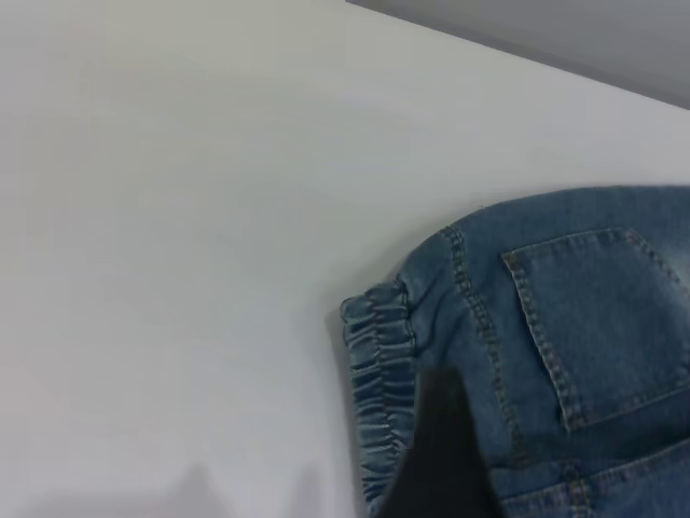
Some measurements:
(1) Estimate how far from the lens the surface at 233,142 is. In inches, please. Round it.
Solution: 17
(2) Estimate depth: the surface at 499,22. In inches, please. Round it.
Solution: 22
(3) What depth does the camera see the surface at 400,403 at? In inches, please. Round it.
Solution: 14
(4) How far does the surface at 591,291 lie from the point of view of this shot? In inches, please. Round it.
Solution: 17
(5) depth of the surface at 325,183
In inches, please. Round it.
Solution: 17
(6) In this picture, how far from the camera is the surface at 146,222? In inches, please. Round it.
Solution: 15
